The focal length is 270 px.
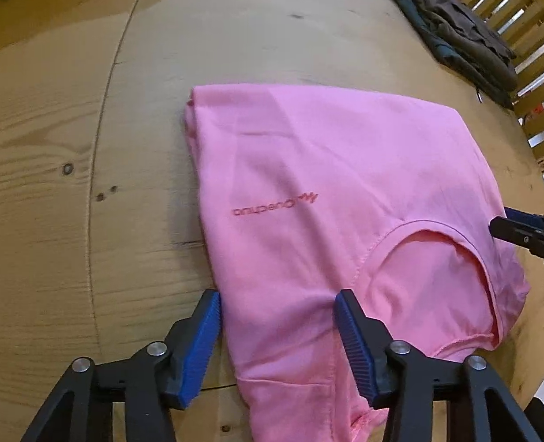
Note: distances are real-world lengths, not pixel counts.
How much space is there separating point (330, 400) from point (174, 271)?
0.327ft

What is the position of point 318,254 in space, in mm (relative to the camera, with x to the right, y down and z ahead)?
(22, 16, 129)

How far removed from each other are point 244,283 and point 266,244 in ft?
0.070

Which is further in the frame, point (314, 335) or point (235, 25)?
point (235, 25)

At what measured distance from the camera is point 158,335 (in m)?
0.117

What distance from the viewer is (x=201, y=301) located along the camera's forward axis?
10.7 cm

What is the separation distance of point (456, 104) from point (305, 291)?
12.30 inches

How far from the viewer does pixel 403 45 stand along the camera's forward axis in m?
0.276

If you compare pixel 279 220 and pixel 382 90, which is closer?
pixel 279 220

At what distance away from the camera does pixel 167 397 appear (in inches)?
2.33

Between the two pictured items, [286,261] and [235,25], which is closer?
[286,261]

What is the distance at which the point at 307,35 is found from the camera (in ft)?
0.722

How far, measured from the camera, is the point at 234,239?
4.94 inches

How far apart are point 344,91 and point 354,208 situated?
0.094 m

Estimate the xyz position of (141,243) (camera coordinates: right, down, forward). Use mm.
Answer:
(-67, 11, 128)

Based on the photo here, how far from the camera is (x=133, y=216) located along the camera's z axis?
13.1cm

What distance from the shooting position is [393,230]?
0.145 m

